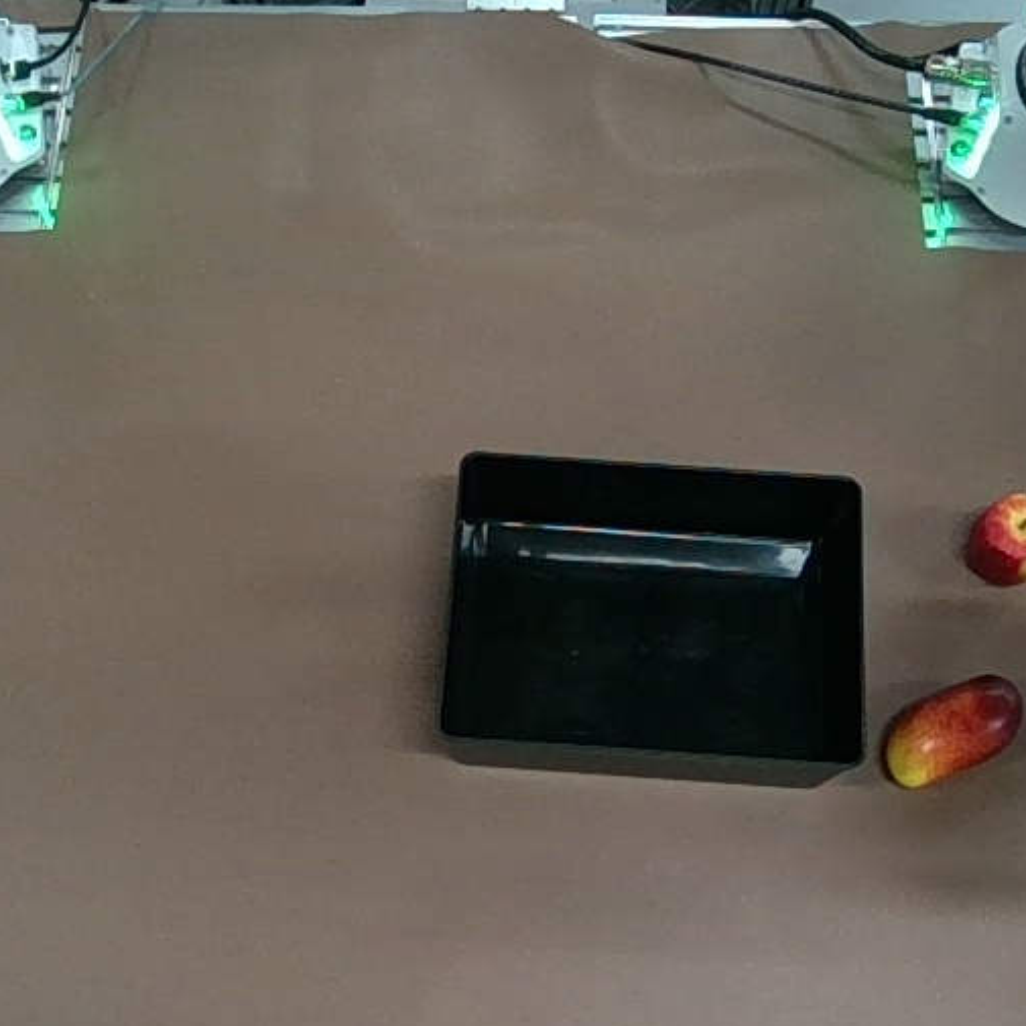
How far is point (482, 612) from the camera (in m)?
1.123
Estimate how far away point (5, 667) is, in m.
1.118
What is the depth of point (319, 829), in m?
1.072
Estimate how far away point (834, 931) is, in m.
1.047
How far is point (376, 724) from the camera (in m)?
1.102
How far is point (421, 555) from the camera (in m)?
1.150
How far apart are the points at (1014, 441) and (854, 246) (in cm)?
24.1
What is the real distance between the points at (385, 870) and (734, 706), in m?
0.319
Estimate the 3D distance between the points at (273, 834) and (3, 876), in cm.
21.6
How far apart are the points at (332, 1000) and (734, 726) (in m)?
0.394
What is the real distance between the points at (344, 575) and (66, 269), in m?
0.411
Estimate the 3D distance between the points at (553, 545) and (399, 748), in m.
0.227
